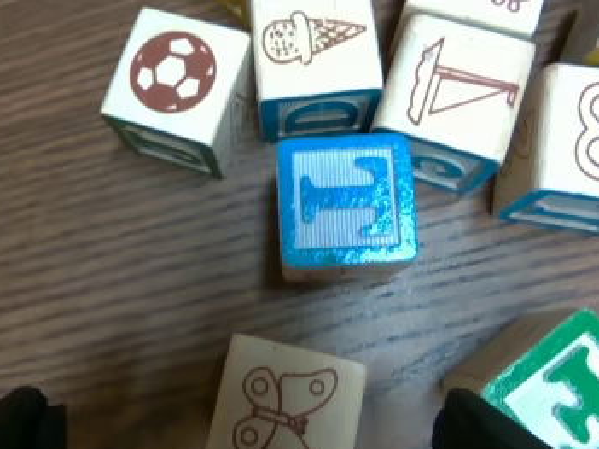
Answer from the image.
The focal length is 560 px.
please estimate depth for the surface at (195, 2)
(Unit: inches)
The camera is 6.7 inches from the surface at (195, 2).
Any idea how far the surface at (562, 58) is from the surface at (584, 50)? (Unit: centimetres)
It comes to 1.7 centimetres.
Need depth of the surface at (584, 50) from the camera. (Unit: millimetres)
143 millimetres or so.
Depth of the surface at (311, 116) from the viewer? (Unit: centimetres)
Looks like 14.4 centimetres.
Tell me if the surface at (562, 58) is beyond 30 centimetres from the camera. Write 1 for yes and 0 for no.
0
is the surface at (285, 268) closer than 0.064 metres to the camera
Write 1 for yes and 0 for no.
0
